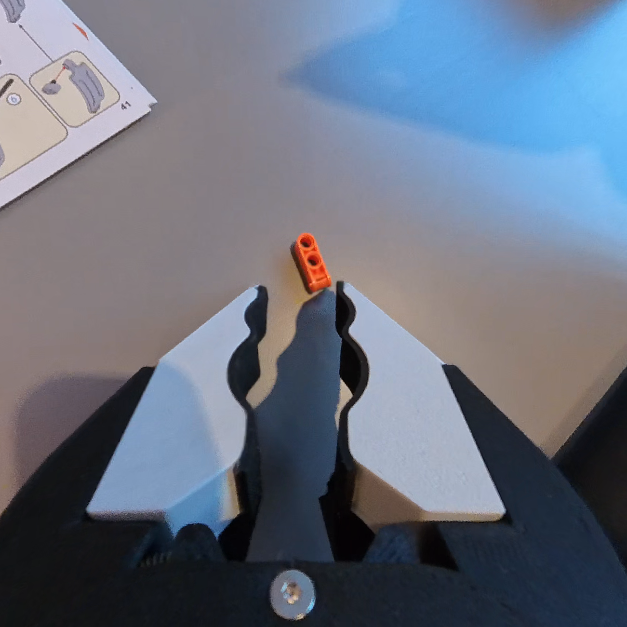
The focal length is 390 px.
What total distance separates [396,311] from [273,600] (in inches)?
5.10

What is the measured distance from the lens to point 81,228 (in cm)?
14.7

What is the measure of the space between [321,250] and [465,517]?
0.393ft

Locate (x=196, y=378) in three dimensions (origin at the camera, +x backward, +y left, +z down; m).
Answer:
(-0.090, 0.027, 0.015)

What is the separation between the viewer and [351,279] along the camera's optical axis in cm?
16.5

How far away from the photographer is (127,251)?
0.488ft

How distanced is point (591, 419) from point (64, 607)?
0.658ft

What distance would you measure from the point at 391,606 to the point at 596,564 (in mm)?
32

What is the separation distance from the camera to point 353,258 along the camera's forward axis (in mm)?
167

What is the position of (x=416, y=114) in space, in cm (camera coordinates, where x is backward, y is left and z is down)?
(-18.6, -4.8, -9.3)

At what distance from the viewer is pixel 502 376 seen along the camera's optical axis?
0.559 ft

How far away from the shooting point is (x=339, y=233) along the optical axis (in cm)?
16.8

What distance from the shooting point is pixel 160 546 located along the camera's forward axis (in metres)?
0.062

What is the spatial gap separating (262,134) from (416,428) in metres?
0.142

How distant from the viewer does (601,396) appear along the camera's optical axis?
0.178 metres

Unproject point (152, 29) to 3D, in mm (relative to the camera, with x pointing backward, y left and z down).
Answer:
(-167, 69, -121)

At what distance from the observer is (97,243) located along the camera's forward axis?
14.7cm
